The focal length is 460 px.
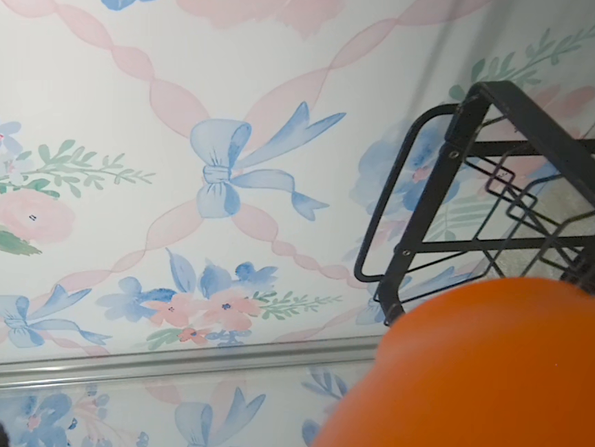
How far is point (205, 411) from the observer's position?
2.490ft

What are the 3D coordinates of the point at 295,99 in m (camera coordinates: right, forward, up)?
(-0.006, 0.449, 0.111)

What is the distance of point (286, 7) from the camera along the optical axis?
0.377m

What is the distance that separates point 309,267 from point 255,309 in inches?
4.58

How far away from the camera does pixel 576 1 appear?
0.447 metres

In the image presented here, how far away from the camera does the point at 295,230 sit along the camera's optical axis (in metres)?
0.605

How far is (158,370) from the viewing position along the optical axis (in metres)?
0.758

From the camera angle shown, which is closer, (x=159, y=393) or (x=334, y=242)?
(x=334, y=242)

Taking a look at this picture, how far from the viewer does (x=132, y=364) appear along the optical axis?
744 mm

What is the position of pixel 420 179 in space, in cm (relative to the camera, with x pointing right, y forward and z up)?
(13.0, 58.0, 4.9)

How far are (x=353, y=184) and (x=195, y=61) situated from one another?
244mm

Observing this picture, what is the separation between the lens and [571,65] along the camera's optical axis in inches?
19.73

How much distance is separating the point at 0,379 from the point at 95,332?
0.184 metres

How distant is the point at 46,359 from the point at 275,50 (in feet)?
2.000

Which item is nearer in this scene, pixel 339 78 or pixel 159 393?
pixel 339 78

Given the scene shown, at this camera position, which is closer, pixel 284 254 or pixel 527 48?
pixel 527 48

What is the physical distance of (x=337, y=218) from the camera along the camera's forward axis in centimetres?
60.3

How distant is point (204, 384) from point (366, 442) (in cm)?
76.4

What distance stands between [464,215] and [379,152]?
6.90 inches

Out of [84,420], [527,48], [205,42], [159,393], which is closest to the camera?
[205,42]

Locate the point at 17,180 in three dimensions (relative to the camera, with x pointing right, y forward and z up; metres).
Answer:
(-0.295, 0.433, 0.041)

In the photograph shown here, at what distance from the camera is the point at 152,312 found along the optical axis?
2.213ft

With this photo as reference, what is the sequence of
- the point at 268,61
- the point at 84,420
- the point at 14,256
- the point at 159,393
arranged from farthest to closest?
the point at 159,393 → the point at 84,420 → the point at 14,256 → the point at 268,61
